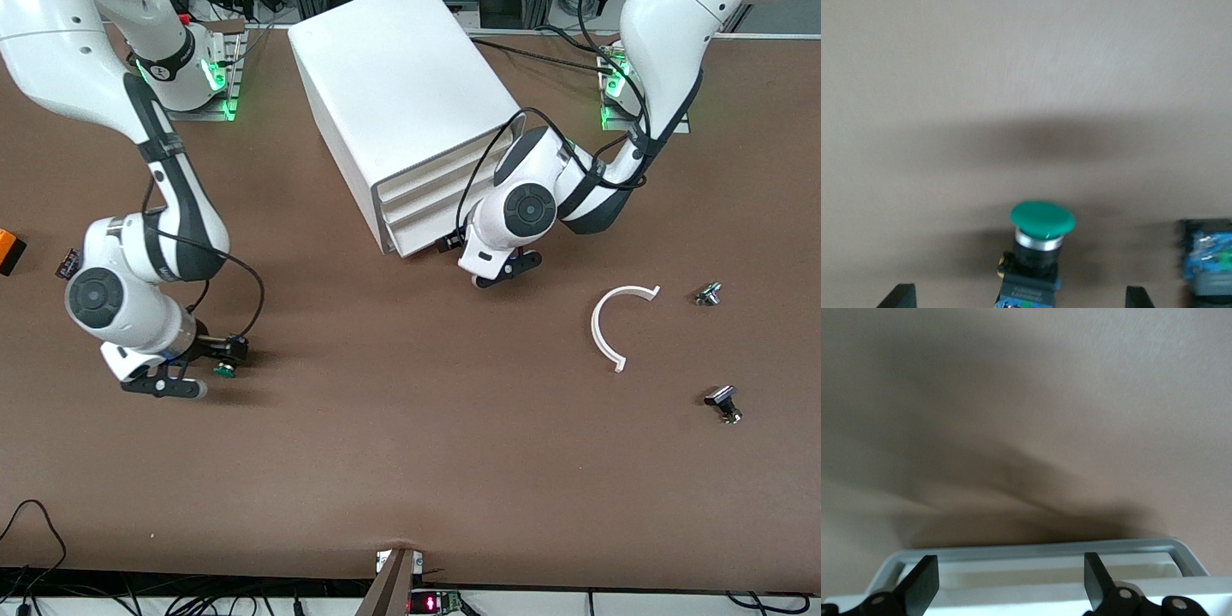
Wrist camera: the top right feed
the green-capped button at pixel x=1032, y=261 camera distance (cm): 21.4
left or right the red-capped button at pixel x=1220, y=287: right
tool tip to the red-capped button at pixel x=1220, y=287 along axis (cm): 4.2
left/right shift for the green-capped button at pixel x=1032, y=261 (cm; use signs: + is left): -0.2
